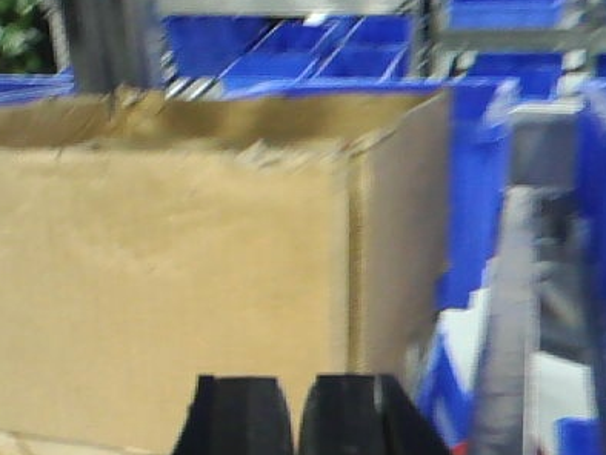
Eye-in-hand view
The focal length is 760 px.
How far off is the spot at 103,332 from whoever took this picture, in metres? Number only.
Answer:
0.377
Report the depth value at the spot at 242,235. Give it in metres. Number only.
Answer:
0.340
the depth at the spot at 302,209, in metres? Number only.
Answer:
0.328
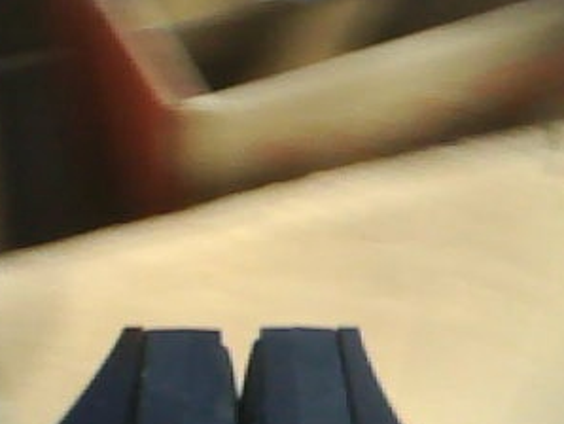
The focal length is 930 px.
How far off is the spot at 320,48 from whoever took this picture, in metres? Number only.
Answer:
0.419
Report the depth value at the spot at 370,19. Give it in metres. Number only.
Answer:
0.418
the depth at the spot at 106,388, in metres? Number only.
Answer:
0.093
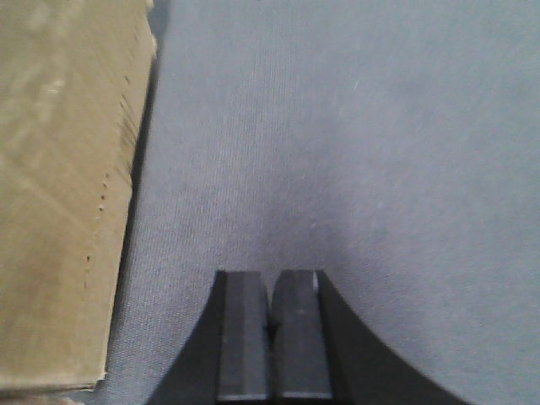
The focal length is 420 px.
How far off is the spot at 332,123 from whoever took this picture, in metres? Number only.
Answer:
0.383
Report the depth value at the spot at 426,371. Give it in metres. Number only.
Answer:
0.287
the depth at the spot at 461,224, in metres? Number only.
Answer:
0.331
